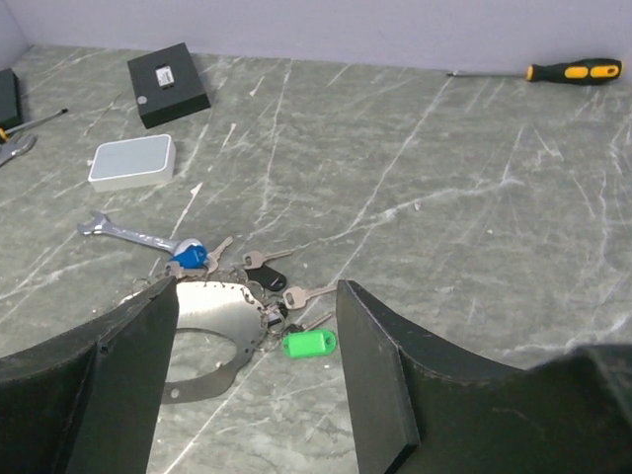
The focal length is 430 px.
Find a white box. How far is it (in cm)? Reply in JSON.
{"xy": [131, 162], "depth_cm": 55.1}
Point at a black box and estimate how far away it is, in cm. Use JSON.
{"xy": [169, 89], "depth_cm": 63.0}
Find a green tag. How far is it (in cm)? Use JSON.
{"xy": [311, 343], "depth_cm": 38.6}
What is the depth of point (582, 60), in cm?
53.1
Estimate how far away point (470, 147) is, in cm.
50.8
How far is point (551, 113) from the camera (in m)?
0.521
